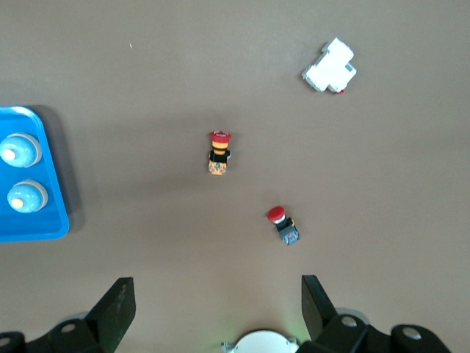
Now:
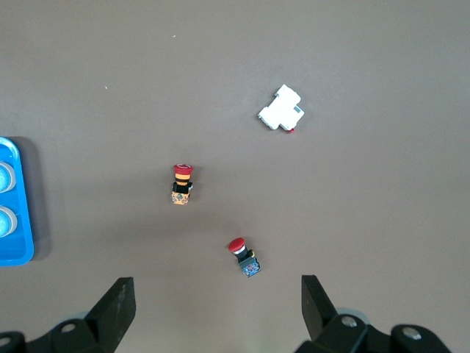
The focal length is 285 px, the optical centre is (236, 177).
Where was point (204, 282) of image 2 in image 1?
[242, 249]
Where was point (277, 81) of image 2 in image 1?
[326, 35]
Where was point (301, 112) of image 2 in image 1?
[353, 70]
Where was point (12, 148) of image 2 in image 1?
[34, 118]
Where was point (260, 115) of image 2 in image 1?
[306, 74]
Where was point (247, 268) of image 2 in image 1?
[287, 237]
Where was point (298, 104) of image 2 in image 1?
[350, 62]
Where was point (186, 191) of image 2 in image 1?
[225, 160]
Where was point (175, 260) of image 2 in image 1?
[212, 230]
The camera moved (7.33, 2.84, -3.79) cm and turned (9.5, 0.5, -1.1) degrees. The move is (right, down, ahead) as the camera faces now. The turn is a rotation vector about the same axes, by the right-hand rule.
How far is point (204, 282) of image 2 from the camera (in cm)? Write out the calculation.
In image 1: (242, 249)
Lens distortion: small
Corrected for the turn = (242, 249) rotated by (-9.5, -0.5, 1.1) degrees = (238, 302)
Disparity in x = 238 − 204 = 34 px
Pixels from centre = 238 − 236 = 2 px
Depth = (focal length × move right − pixels from centre × move ahead) / disparity = (285 × 7.33 − 2 × (-3.79)) / 34 = (2089.05 − (-7.58)) / 34 = 2096.63 / 34 = 61.7 cm
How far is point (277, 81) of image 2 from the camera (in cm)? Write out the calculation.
In image 1: (326, 35)
Lens distortion: small
Corrected for the turn = (326, 35) rotated by (-9.5, -0.5, 1.1) degrees = (320, 92)
Disparity in x = 320 − 277 = 43 px
Pixels from centre = 320 − 236 = 84 px
Depth = (focal length × move right − pixels from centre × move ahead) / disparity = (285 × 7.33 − 84 × (-3.79)) / 43 = (2089.05 − (-318.36)) / 43 = 2407.41 / 43 = 56.0 cm
